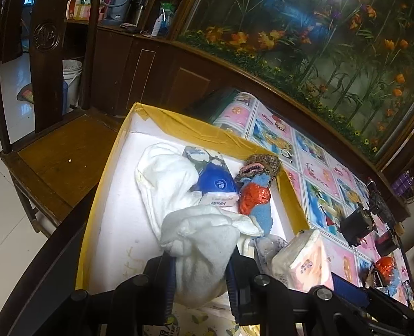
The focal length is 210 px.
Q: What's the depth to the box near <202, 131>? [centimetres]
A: 28.4 centimetres
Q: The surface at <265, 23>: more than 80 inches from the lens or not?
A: Nope
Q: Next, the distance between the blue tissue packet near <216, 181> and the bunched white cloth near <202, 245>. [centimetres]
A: 14.6 centimetres
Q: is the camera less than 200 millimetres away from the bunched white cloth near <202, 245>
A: Yep
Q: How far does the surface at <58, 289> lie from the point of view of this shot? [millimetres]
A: 112 millimetres
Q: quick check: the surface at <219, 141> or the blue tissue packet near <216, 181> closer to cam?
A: The blue tissue packet near <216, 181>
